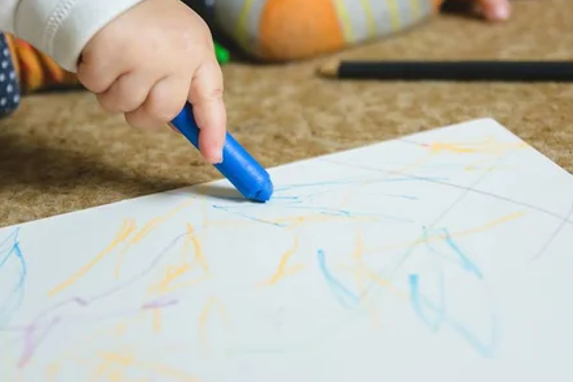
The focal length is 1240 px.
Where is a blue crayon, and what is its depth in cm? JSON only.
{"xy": [230, 161], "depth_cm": 41.8}
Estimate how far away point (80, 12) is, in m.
0.41
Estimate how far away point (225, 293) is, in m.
0.38
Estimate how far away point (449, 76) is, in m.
0.51
